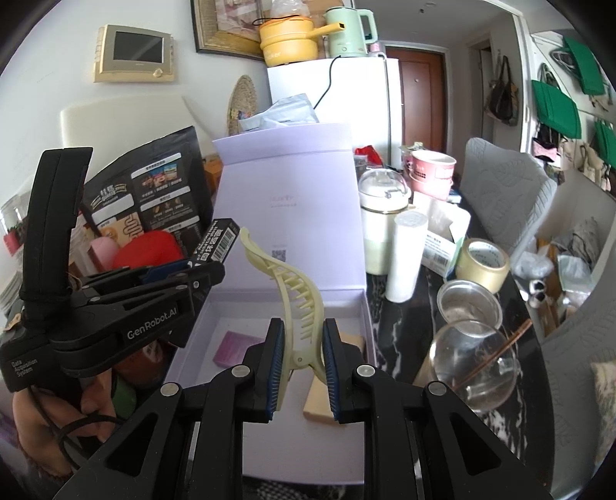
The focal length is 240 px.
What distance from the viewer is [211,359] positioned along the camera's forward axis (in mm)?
287

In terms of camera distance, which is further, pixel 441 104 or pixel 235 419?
pixel 441 104

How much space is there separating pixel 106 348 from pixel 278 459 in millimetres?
208

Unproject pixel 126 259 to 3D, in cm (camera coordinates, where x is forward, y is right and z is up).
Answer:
(23.8, -22.2, 0.4)

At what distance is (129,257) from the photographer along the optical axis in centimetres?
24.1

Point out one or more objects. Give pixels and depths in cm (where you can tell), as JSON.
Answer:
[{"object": "glass mug", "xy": [473, 362]}, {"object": "black box", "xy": [218, 240], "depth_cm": 19.0}, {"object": "small purple packet", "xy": [235, 348], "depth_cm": 28.2}, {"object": "gift box", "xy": [362, 327]}, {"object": "tan block", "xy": [320, 400], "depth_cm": 20.0}]

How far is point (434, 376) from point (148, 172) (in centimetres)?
41.7

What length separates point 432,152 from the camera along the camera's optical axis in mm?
374

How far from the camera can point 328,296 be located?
0.298 m

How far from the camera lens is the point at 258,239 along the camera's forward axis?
32.3 cm

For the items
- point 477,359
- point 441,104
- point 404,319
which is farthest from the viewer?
point 441,104

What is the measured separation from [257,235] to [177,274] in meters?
0.189

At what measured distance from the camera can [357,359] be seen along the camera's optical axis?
3.39 inches

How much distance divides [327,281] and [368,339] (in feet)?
0.292

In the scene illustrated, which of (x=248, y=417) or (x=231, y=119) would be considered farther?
(x=231, y=119)

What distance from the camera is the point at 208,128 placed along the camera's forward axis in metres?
0.584

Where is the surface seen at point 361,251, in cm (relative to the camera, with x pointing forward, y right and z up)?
(29.9, 7.5, 1.4)

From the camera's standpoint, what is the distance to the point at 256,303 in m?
0.319
